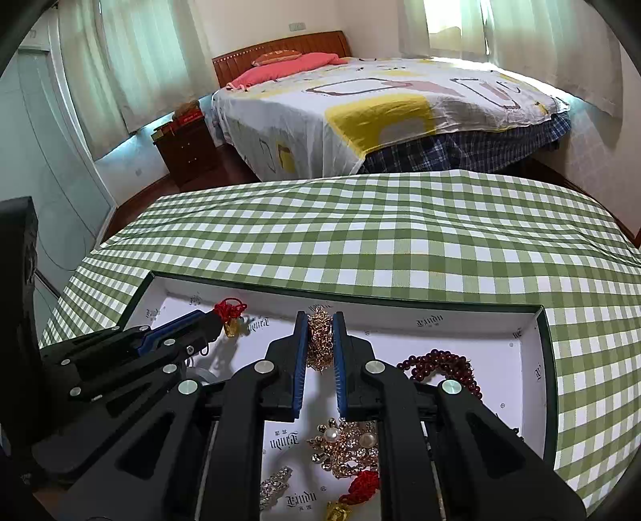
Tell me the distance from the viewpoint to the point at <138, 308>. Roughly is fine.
19 cm
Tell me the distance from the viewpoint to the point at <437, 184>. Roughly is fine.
29 cm
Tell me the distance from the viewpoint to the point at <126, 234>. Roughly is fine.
40 cm
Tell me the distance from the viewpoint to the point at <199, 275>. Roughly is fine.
24 cm
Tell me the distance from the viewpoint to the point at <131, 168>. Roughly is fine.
172 cm
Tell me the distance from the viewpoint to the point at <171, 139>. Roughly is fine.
152 cm
